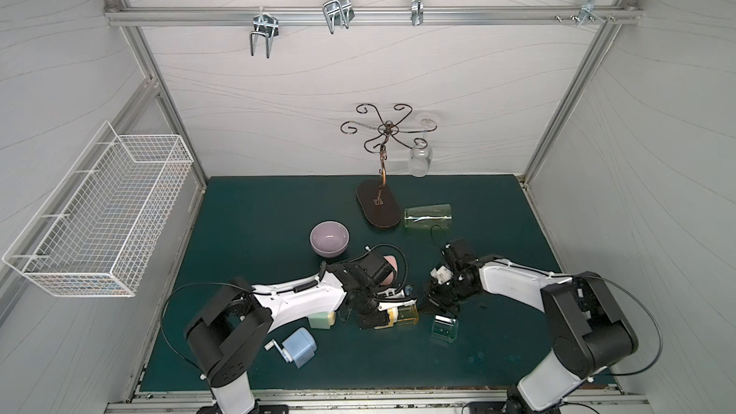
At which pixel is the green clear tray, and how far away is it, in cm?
(444, 327), 89.6 cm
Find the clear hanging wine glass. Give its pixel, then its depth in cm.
(421, 158), 101.3 cm
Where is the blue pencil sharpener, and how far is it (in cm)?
(299, 348), 78.1 cm
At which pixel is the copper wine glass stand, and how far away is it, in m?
(377, 198), 1.135 m
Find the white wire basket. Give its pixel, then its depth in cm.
(99, 232), 69.7 cm
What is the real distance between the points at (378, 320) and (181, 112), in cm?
85.8
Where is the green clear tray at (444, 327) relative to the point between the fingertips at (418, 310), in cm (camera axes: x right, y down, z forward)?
6.6, 4.2, -1.2
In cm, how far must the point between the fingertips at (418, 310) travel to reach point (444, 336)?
9.0
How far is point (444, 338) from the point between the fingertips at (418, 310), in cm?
9.2
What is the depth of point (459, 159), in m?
1.191
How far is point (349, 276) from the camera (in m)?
0.659
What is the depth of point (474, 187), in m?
1.220
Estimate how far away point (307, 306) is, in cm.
55.0
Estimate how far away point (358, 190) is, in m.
1.186
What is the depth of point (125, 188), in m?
0.771
